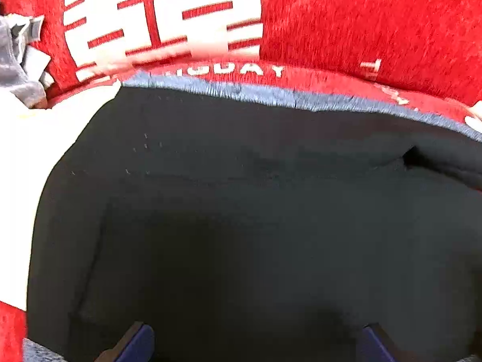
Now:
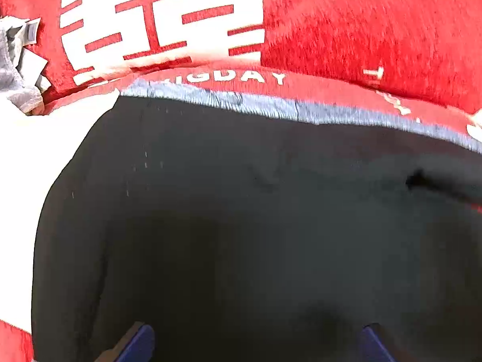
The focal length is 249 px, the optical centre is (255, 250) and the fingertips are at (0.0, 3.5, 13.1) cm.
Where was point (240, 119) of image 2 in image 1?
[238, 107]
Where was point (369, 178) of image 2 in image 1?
[366, 160]
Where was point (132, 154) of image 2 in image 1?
[133, 139]
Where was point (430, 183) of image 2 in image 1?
[428, 165]
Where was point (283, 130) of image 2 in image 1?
[281, 117]
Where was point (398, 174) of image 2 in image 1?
[395, 155]
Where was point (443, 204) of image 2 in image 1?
[442, 186]
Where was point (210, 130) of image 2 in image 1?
[210, 116]
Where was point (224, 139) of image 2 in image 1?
[224, 124]
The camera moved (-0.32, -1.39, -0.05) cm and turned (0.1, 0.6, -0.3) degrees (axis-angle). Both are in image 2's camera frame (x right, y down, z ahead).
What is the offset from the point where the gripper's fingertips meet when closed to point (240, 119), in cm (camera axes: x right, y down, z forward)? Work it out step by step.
In image 1: (238, 107)
Lens distortion: too large to triangulate
Depth ≈ 20.6 cm
Right of the camera ≈ -1.4 cm
Down from the camera ≈ -12.1 cm
From the fingertips = (right, down, depth) - fingertips = (-1.4, -12.1, 20.6) - (0.0, 3.5, 13.1) = (-1.4, -15.6, 7.5) cm
Between the fingers? no
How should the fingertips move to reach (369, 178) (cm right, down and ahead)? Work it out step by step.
In image 1: (366, 160)
Lens distortion: too large to triangulate
Depth ≈ 16.6 cm
Right of the camera ≈ 8.5 cm
Down from the camera ≈ -5.4 cm
From the fingertips = (right, down, depth) - fingertips = (8.5, -5.4, 16.6) - (0.0, 3.5, 13.1) = (8.5, -8.9, 3.5) cm
Between the fingers? no
